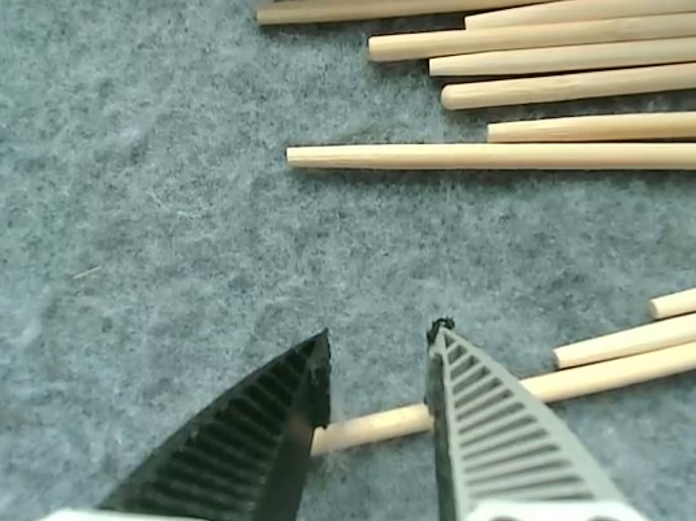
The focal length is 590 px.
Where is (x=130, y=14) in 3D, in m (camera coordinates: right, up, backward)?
(-0.053, 0.061, -0.145)

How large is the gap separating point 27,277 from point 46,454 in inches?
1.64

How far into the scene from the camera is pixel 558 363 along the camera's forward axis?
0.414ft

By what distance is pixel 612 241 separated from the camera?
13.2 centimetres

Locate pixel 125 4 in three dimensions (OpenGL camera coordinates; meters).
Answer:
(-0.055, 0.063, -0.146)

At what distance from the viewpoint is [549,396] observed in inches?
4.98

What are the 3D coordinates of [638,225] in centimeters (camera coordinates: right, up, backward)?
(6.5, 0.8, -13.1)

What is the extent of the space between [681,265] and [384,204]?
67 mm

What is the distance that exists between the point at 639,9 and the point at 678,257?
0.184 ft

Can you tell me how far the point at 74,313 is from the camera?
0.139m

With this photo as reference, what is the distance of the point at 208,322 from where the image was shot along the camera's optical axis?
137mm

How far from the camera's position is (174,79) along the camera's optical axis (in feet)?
0.469

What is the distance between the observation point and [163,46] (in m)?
0.144

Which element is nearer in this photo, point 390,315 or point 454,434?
point 454,434

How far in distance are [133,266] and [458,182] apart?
0.079 meters

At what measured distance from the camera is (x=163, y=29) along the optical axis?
0.144 m

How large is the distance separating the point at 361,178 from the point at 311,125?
18 mm

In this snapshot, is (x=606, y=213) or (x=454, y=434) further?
(x=606, y=213)

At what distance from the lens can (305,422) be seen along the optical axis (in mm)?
108

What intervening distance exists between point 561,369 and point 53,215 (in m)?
0.124
